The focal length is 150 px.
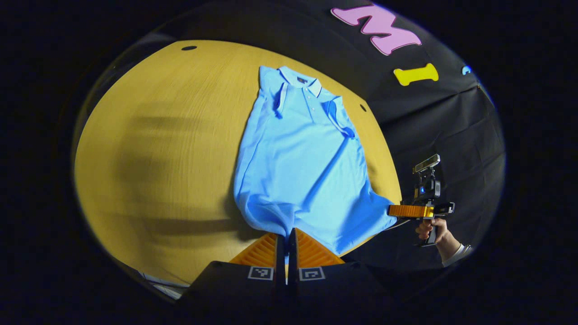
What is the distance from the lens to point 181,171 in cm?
15.1

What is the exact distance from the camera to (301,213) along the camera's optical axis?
0.709ft

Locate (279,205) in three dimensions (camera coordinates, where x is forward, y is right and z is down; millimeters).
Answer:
(194, -12, 63)

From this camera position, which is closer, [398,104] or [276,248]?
[276,248]

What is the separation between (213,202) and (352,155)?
0.339 meters

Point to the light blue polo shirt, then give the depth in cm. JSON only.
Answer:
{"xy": [300, 158], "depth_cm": 26.0}

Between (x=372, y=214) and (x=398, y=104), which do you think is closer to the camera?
(x=372, y=214)

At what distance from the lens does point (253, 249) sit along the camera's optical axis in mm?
93

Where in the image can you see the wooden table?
(158, 149)

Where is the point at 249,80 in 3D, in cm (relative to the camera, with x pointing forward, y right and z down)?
(27.3, -9.2, -22.7)

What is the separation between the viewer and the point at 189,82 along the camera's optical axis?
0.624 feet

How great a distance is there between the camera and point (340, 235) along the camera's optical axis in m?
0.243

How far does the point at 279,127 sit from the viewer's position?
0.863 ft

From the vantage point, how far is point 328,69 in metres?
0.479

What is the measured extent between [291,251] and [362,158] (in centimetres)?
36.4

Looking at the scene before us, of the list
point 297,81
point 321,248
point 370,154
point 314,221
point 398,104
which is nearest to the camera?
point 321,248

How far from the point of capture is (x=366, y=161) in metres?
0.414

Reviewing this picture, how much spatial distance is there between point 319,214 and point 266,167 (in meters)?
0.130

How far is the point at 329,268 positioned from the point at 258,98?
311mm
